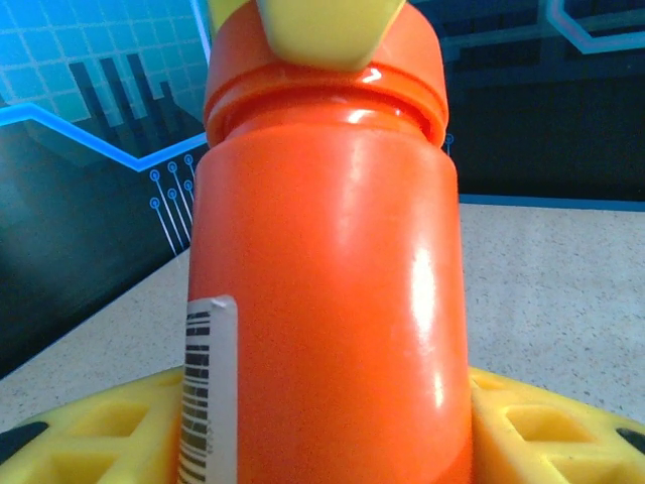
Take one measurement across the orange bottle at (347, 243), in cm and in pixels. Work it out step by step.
True size: about 4.3 cm
Endpoints: (192, 243), (460, 243)
Size in pixels = 460 - 192 = 268 px
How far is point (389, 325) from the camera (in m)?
0.053
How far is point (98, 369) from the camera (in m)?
0.420
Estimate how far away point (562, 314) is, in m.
0.381
